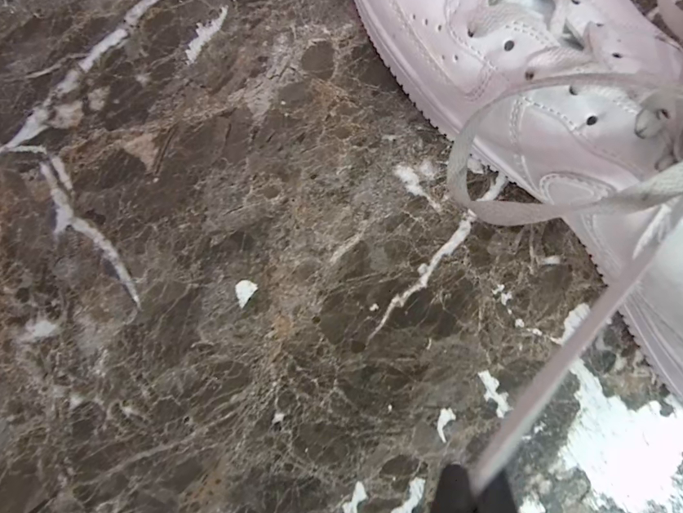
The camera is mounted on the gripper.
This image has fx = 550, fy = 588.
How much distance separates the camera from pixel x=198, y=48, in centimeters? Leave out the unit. 26.5
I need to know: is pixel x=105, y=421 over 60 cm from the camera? Nope.
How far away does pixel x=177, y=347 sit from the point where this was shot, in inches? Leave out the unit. 10.3
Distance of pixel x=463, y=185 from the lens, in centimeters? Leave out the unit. 23.3
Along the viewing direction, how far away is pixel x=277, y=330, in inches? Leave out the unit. 10.1
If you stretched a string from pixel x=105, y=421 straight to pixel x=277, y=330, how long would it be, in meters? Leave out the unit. 0.075
